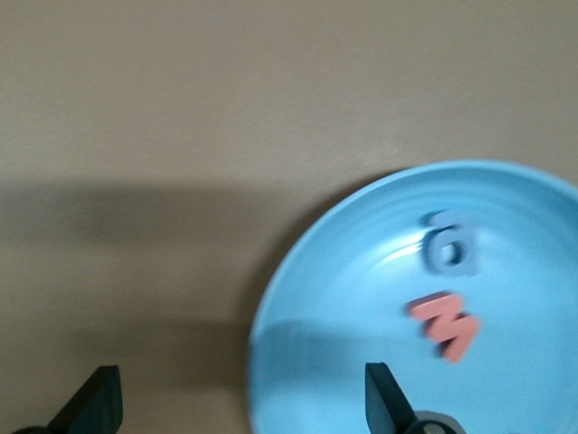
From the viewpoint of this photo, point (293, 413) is 201 millimetres away.
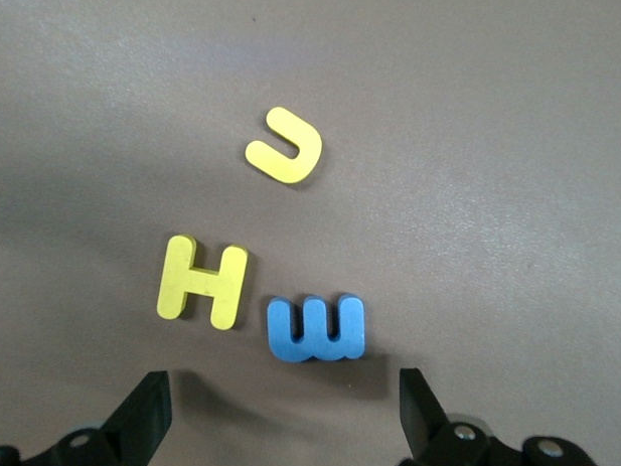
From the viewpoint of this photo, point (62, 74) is 146 millimetres away.
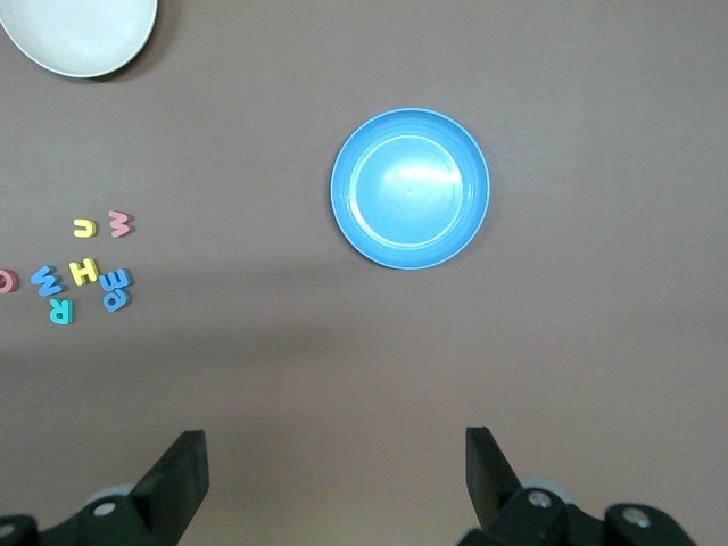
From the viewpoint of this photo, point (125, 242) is 587 millimetres away.
